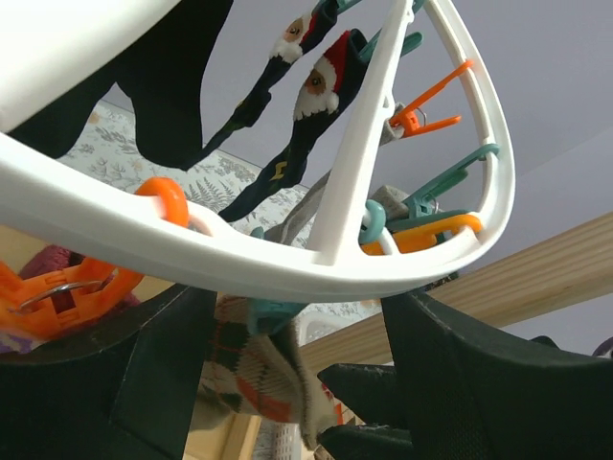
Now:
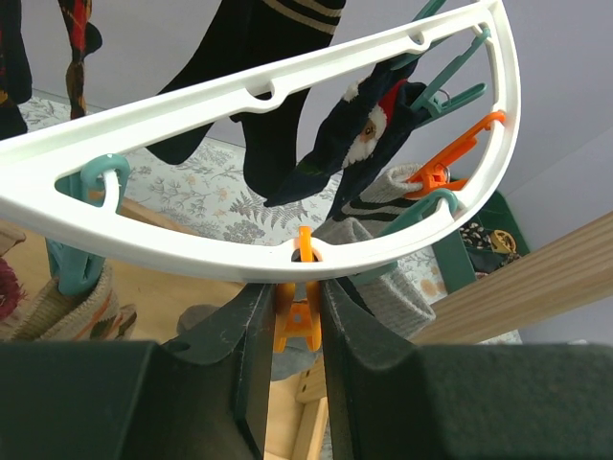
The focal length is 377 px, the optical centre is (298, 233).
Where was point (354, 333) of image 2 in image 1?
on the gripper
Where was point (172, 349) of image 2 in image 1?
on the gripper
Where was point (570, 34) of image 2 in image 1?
[510, 80]
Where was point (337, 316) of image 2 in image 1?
on the gripper
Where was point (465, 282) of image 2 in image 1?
hidden
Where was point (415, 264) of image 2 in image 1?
hidden
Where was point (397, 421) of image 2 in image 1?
on the gripper
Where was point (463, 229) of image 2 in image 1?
hidden
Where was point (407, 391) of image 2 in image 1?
on the gripper
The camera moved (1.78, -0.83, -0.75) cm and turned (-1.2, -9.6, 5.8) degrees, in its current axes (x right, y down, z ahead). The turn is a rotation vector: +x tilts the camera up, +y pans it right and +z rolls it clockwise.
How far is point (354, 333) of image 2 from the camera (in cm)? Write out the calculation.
Match in image 1: it moves with the camera, so can't triangulate
Estimated depth ~ 8.5 cm
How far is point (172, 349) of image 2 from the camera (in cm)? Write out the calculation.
Match in image 1: it moves with the camera, so can't triangulate
Estimated depth ~ 7.4 cm
